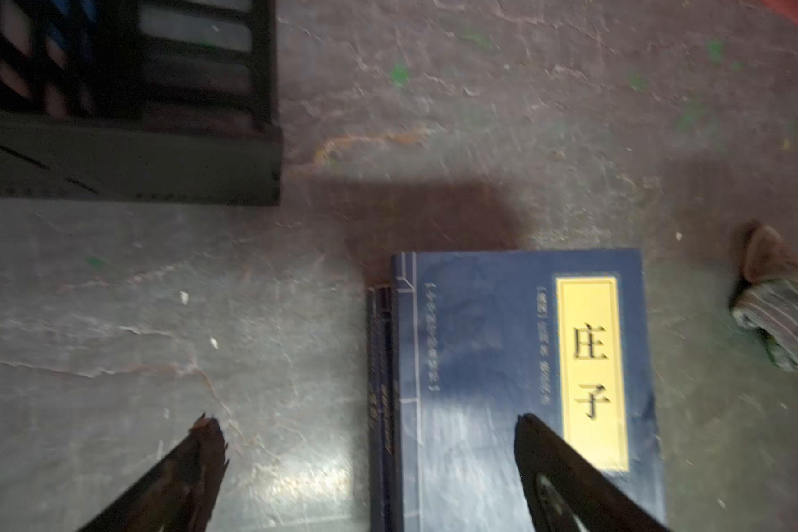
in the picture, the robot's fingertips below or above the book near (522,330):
below
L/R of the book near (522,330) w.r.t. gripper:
right
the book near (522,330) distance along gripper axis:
6.8 cm
